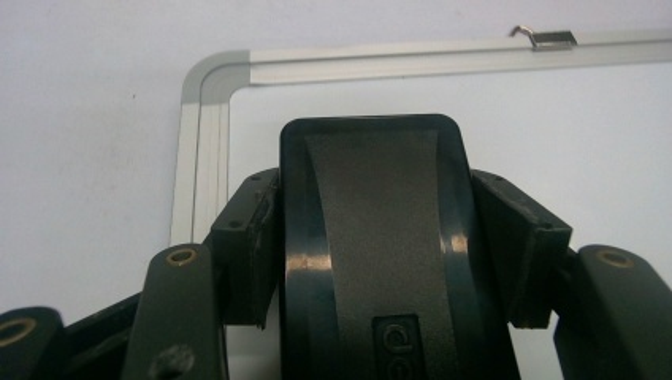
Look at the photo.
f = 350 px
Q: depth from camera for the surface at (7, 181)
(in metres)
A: 0.124 m
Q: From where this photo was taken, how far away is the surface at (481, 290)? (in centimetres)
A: 7.7 cm
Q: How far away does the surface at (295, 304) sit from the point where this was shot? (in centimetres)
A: 7.4 cm
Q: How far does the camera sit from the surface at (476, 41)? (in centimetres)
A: 14.2 cm
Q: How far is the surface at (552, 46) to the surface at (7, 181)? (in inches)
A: 8.6 in
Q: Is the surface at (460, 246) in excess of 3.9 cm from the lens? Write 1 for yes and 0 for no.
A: 1
